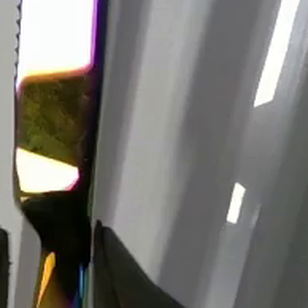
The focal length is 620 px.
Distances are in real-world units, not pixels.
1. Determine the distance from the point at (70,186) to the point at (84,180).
0.003 metres.
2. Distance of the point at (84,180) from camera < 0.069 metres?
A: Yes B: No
B: No
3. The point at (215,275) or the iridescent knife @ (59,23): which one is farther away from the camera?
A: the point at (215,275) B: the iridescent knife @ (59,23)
A: the point at (215,275)
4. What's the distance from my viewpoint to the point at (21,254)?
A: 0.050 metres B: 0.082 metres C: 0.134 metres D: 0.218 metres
D: 0.218 metres
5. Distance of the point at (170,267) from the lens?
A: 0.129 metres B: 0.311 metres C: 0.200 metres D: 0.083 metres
C: 0.200 metres
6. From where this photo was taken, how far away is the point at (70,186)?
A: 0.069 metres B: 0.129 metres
B: 0.129 metres
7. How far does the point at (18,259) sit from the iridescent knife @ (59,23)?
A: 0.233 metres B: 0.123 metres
B: 0.123 metres
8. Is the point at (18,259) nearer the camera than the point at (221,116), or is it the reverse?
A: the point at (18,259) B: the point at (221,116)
B: the point at (221,116)
